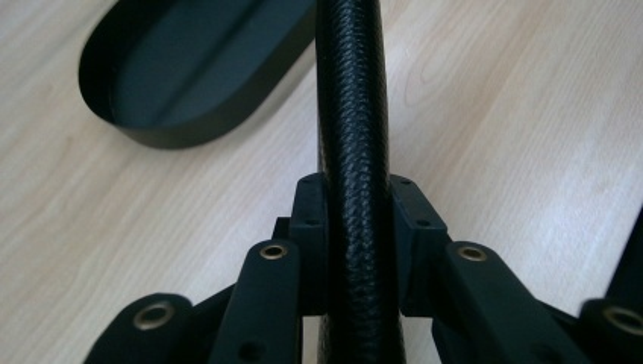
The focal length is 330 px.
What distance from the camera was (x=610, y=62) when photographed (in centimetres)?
20.9

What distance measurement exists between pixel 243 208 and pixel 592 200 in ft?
0.673

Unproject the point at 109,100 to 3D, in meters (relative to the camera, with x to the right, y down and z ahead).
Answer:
(-0.173, -0.066, 0.266)

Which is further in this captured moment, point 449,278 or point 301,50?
point 301,50

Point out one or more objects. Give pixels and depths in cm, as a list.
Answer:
- case [351, 91]: 9.8 cm

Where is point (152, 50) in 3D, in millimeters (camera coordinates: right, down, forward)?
(-147, -114, 284)

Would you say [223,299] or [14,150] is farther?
[14,150]

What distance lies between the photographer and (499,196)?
0.191 metres

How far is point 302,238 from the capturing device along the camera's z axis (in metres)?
0.078

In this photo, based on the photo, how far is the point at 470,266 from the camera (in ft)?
0.222

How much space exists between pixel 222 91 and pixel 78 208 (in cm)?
13.6

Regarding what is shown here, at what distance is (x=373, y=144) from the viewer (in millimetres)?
95

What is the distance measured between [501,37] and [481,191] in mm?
118

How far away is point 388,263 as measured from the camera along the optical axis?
0.288ft

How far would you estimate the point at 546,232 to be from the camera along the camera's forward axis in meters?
0.180

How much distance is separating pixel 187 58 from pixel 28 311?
214 millimetres

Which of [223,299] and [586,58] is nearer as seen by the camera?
[223,299]

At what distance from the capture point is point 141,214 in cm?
22.7
